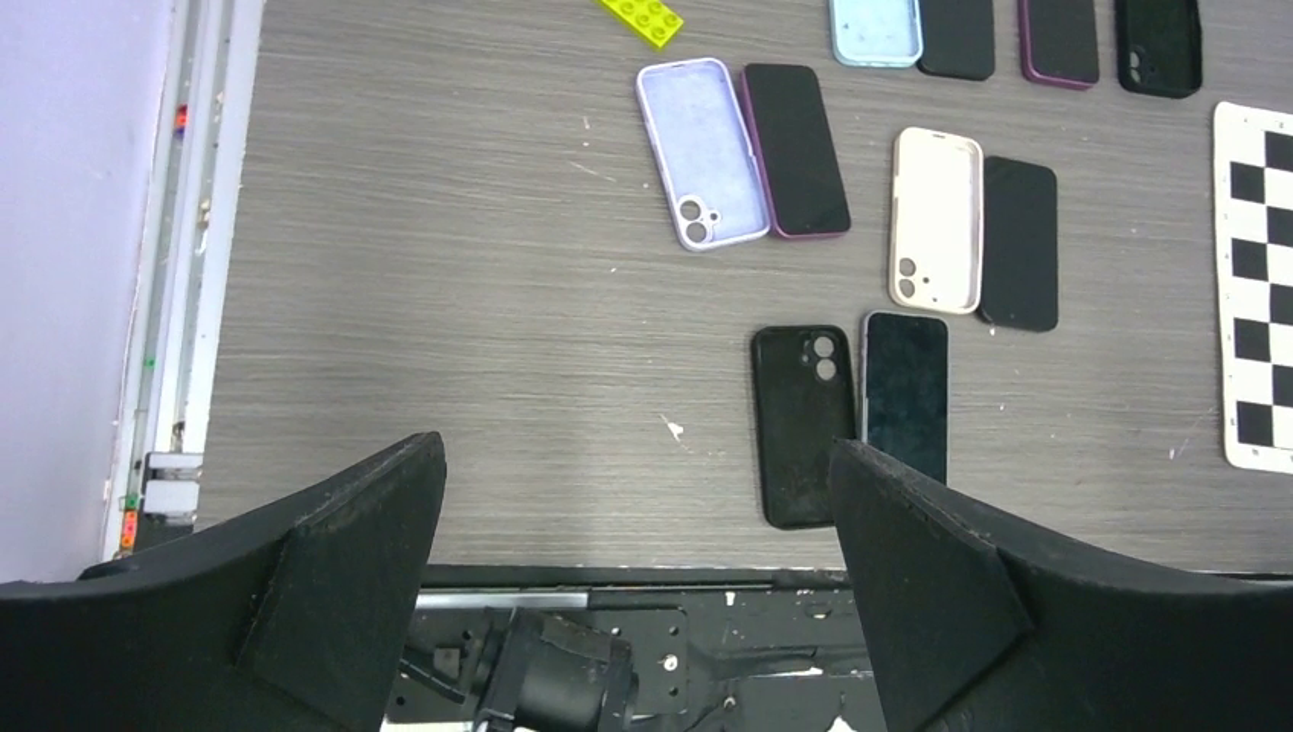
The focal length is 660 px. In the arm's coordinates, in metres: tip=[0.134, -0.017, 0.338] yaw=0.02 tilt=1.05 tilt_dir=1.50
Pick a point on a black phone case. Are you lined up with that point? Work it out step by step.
Black phone case: pixel (805, 412)
Going straight down, the gripper lands at: (572, 470)
Error right in the image ~ 0.176 m
Error up in the image ~ 0.043 m
Image right, in the arm's axes = (cos(yaw), sin(yaw)) = (cos(0.02), sin(0.02)) = (1.000, 0.020)
Image up, in the arm's axes = (-sin(yaw), cos(yaw)) = (-0.020, 1.000)
Move = error right * image right + error up * image up = 0.176 * (1.000, 0.020) + 0.043 * (-0.020, 1.000) = (0.175, 0.047) m
Goal = tip + move = (0.134, -0.017) + (0.175, 0.047) = (0.309, 0.030) m
Distance to move = sqrt(0.175**2 + 0.047**2) = 0.181 m
Lined up (within 0.02 m)? 0.181 >= 0.02, so no
